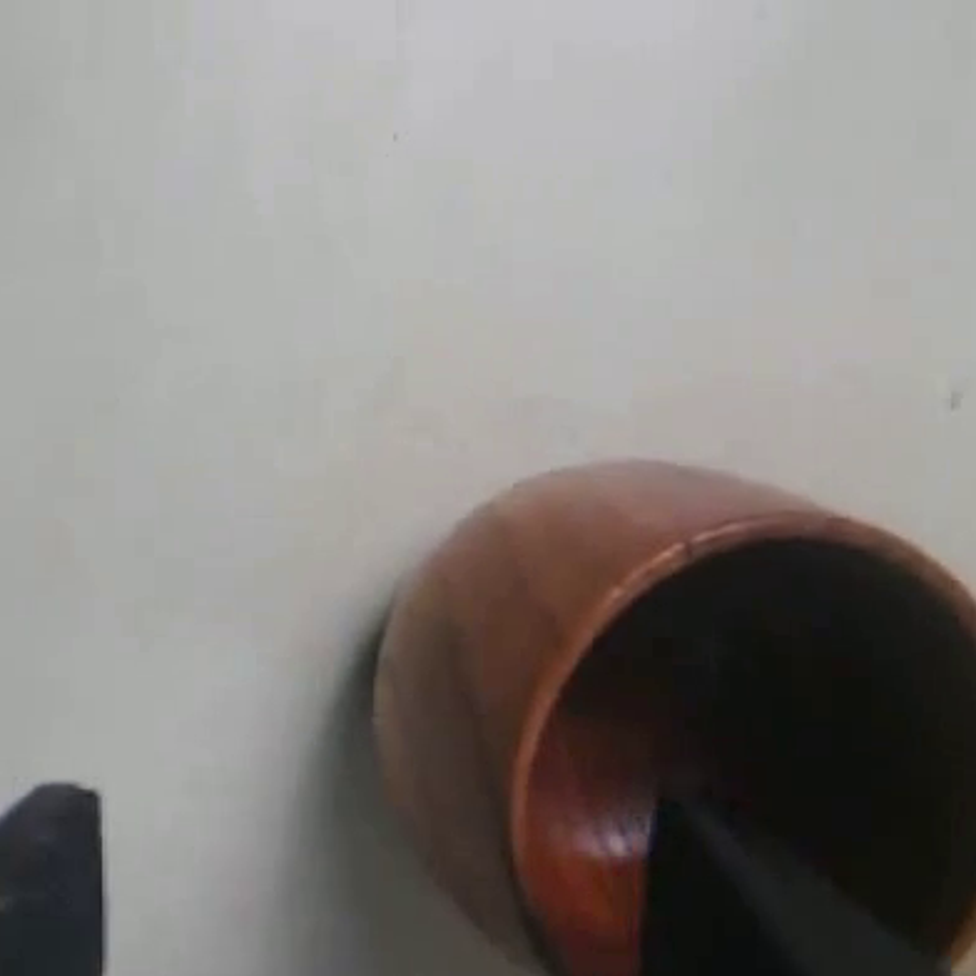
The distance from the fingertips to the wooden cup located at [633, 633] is 9.3 cm.
